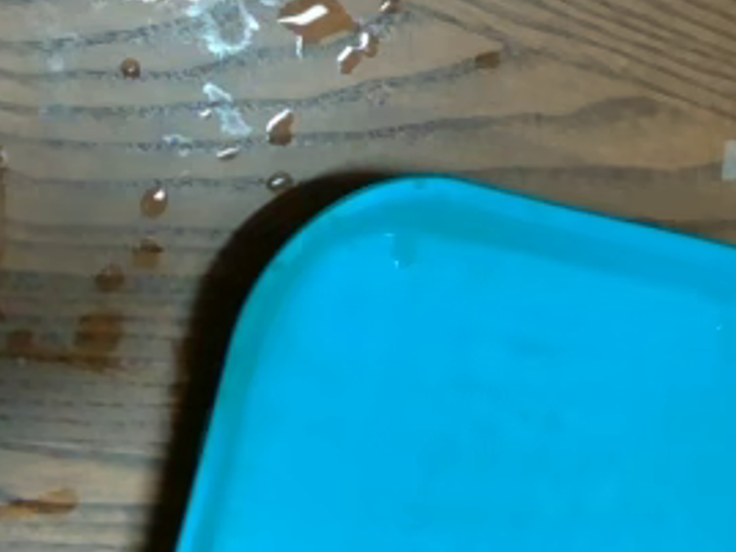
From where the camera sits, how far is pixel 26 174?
18.8 cm

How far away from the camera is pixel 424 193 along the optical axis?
21.6 cm

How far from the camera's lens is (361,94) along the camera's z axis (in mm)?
217

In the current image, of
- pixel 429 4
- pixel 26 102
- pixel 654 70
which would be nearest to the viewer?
pixel 26 102

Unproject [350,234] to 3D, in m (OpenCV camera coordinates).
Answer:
(-0.005, -0.010, 0.218)

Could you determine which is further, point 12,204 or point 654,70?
point 654,70

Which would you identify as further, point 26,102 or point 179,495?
point 179,495

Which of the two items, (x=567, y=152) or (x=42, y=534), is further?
(x=567, y=152)

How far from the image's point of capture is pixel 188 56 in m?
0.197

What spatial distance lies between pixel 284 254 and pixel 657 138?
0.123m

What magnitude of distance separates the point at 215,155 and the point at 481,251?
7.7cm

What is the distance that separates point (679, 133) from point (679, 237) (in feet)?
0.106

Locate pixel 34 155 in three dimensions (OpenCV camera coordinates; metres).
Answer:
(-0.071, -0.026, 0.188)

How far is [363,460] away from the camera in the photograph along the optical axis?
0.238m

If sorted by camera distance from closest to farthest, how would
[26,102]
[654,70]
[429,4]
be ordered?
[26,102], [429,4], [654,70]

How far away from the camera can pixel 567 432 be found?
0.267 m

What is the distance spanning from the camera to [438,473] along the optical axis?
0.250 m

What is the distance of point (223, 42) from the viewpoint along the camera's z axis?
0.657 ft

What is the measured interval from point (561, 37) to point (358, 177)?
0.226 feet

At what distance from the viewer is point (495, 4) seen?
0.228 meters

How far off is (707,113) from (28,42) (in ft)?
0.626

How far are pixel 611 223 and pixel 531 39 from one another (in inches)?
2.12

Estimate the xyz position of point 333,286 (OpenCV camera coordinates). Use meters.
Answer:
(-0.009, 0.003, 0.223)
